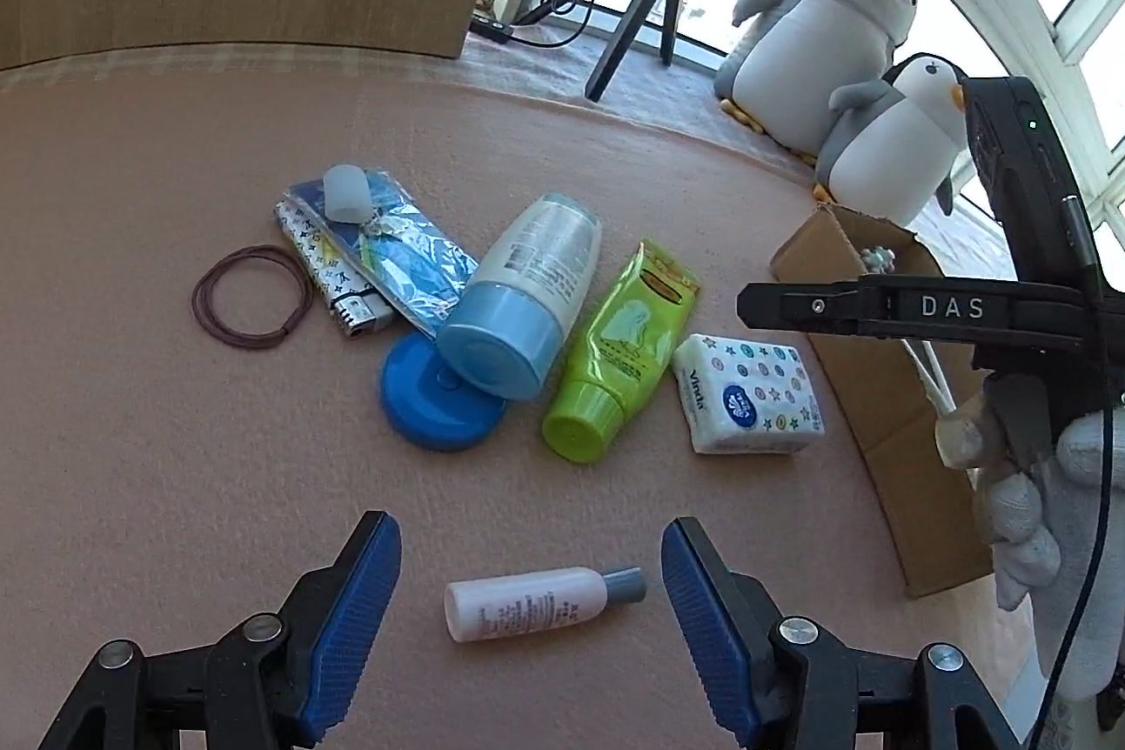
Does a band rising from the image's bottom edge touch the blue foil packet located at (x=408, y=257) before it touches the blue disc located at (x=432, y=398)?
no

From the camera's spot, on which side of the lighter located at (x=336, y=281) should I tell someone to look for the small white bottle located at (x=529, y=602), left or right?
right

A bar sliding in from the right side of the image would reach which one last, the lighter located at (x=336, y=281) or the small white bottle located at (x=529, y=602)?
the lighter

